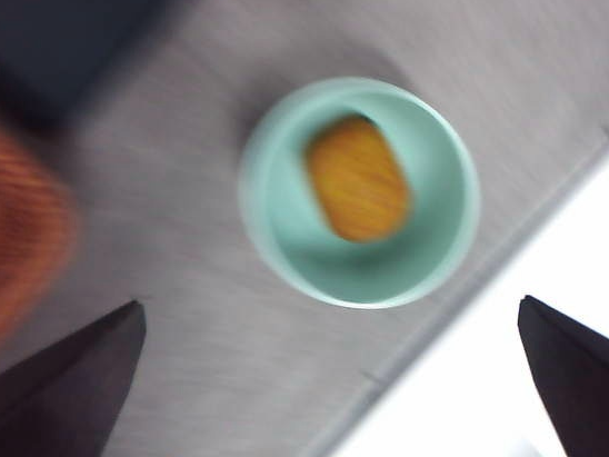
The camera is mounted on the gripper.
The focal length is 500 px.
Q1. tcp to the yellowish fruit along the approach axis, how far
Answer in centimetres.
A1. 16.1 cm

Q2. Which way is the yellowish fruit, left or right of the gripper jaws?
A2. Right

